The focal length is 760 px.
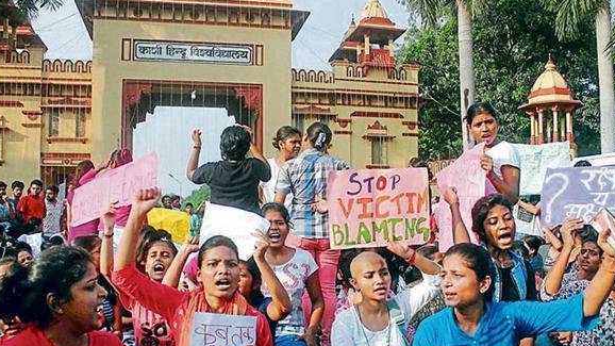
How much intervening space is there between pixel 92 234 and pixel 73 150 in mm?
18552

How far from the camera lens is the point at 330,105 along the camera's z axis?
24301 mm

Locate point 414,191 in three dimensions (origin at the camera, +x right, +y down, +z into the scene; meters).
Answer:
(0.68, 0.11, 4.84)

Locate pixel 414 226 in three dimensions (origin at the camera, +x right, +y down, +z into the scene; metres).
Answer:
(0.66, 0.33, 4.73)

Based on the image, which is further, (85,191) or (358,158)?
(358,158)

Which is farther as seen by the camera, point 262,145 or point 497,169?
point 262,145

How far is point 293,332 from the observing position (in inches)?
170

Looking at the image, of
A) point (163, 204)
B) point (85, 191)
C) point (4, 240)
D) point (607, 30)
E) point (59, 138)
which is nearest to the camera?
point (85, 191)

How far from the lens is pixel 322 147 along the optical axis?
5.58m

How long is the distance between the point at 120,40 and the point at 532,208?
60.1 ft

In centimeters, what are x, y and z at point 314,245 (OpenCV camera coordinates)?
(5, 51, 533)

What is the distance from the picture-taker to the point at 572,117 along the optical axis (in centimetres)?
2440

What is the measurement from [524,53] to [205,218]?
77.8 ft

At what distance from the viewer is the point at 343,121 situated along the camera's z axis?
24413 mm

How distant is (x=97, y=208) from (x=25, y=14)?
15.7 m

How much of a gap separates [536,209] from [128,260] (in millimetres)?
4273

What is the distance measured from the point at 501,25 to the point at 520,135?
4.04 metres

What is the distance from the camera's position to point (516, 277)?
372 centimetres

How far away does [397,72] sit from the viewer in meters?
25.2

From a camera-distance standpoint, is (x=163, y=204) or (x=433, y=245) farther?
(x=163, y=204)

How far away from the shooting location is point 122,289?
3256 mm

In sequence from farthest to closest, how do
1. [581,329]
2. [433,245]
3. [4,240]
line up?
[4,240] > [433,245] > [581,329]

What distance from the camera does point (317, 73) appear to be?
24438mm
